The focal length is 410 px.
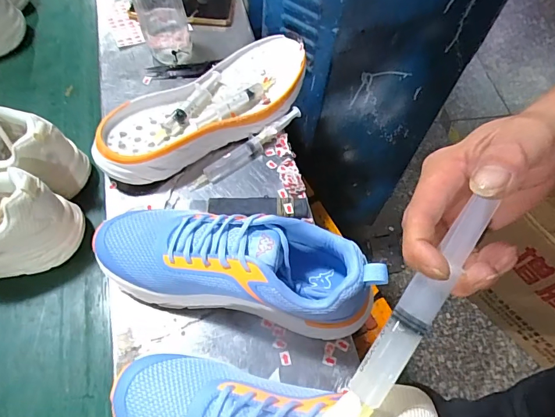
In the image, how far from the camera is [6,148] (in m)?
0.424

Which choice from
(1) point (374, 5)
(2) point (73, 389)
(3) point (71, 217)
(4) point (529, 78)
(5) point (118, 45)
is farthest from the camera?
(4) point (529, 78)

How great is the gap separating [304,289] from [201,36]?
47.5 cm

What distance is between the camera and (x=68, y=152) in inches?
18.76

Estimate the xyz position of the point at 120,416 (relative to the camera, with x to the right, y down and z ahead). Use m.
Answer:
(-0.130, 0.171, 0.337)

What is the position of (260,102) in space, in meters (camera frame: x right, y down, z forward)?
(-0.023, -0.144, 0.554)

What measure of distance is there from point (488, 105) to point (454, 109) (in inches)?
6.40

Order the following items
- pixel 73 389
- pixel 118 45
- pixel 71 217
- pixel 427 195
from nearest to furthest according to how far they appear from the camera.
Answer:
1. pixel 427 195
2. pixel 73 389
3. pixel 71 217
4. pixel 118 45

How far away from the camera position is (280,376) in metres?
0.409

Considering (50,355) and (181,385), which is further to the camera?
(50,355)

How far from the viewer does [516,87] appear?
1686 mm

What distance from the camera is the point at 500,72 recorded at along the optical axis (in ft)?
5.726

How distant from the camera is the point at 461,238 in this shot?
230mm

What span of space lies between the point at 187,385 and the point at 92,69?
0.504 metres

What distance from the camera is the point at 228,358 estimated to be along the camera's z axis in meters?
0.415

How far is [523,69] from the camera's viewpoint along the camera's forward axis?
5.824 ft

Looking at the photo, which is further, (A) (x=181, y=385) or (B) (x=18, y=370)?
(B) (x=18, y=370)

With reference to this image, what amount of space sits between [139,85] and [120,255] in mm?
303

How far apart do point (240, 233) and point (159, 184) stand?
182mm

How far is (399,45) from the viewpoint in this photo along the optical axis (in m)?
0.660

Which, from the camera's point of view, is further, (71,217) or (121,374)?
(71,217)

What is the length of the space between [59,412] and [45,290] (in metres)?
0.132

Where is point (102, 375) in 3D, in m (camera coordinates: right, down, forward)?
(-0.183, 0.173, 0.426)
